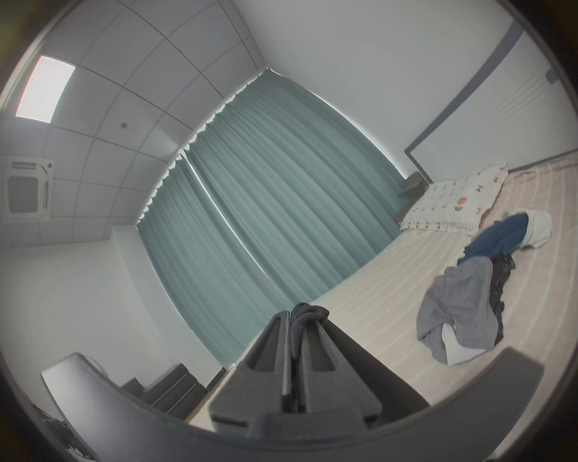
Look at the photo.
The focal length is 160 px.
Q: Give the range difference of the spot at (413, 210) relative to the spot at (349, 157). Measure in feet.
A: -1.6
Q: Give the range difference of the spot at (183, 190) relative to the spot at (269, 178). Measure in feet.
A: 0.9
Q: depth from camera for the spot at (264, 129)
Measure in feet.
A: 5.1
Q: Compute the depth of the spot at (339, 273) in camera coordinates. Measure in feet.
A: 4.7
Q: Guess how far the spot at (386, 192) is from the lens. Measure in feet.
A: 4.3
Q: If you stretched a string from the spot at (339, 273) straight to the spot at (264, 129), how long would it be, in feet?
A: 5.6
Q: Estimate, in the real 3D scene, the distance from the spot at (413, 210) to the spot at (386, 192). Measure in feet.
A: 1.6
